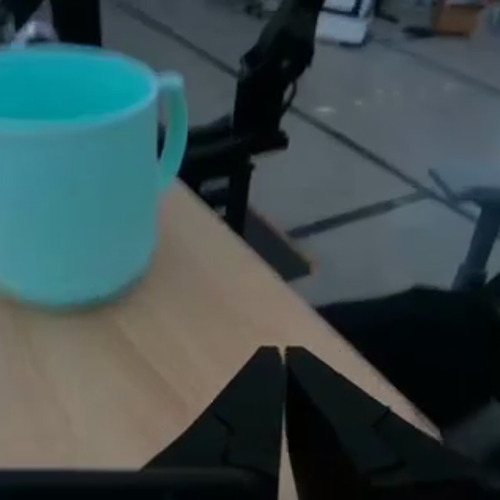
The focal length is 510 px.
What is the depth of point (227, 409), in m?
0.075
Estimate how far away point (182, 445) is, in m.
0.065
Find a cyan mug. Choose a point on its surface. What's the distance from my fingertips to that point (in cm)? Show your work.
Where the fingertips would meet: pixel (289, 377), depth ≈ 11.0 cm
Cyan mug: pixel (43, 109), depth ≈ 24.4 cm
Ahead = object depth - fingertip depth = 24.4 - 11.0 = 13.4 cm
Right of the fingertips ≈ -10.6 cm
Down from the fingertips ≈ -10.5 cm
Straight-line distance = √(ahead² + right² + down²) = √(13.4² + (-10.6)² + (-10.5)²) = 20.1 cm
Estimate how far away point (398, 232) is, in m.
2.161
